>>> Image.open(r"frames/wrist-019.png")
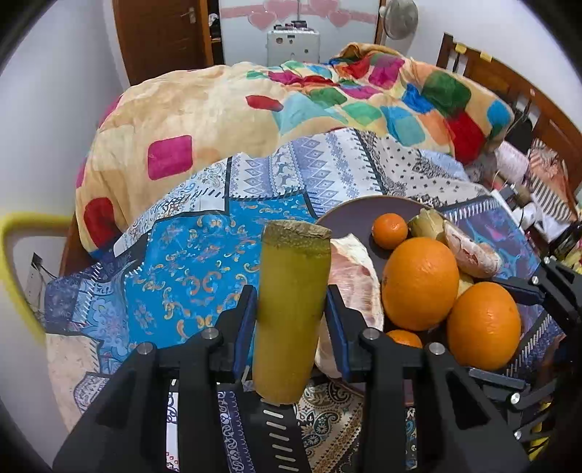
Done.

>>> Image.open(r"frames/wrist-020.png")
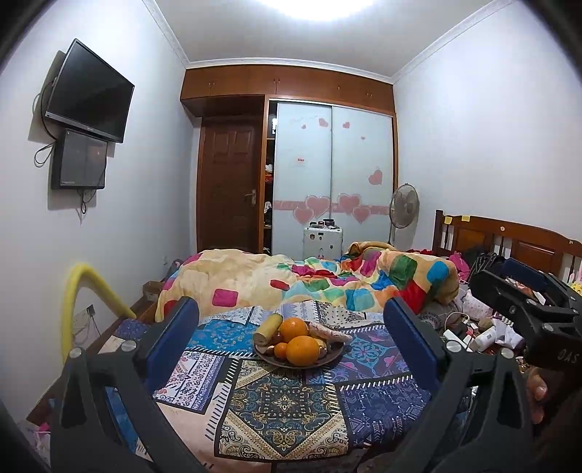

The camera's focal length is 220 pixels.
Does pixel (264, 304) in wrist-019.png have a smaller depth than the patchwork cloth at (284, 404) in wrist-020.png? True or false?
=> True
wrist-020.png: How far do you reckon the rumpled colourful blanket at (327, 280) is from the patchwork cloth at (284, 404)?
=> 72.7 cm
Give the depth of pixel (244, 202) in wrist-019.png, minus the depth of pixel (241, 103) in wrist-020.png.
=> -197.7 cm
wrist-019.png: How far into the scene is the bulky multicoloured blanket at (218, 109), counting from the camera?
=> 39.2 cm
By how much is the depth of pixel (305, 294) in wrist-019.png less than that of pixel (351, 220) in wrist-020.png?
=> 228.6 cm
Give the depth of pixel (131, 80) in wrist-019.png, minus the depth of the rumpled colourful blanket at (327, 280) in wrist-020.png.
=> 46.5 cm
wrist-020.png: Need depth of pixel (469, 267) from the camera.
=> 107.9 cm
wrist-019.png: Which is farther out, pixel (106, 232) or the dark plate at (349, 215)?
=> Pixel (106, 232)
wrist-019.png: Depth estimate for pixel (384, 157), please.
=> 34.6 cm
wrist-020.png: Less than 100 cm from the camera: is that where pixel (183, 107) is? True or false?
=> False
